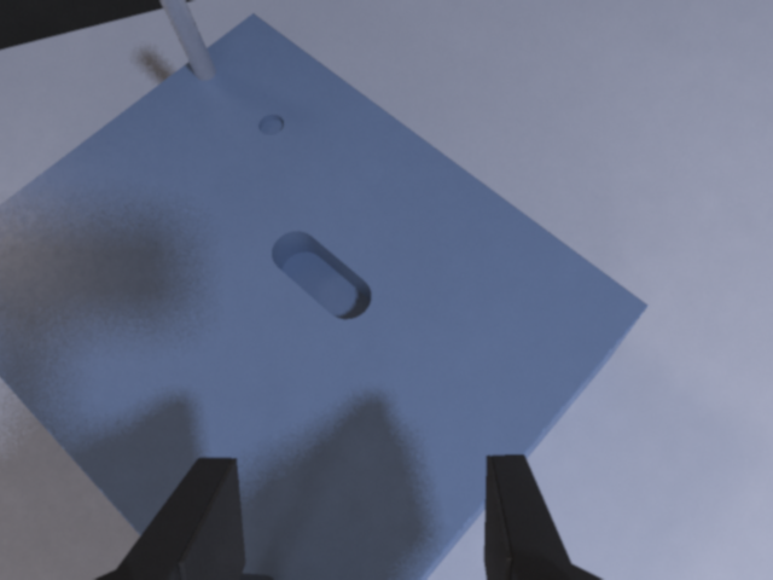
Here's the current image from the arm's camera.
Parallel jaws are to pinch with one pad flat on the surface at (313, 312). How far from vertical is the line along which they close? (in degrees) 0
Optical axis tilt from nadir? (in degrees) 24
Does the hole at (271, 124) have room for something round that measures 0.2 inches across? yep
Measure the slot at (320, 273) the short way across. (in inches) 0.6
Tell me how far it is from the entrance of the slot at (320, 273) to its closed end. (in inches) 0.6
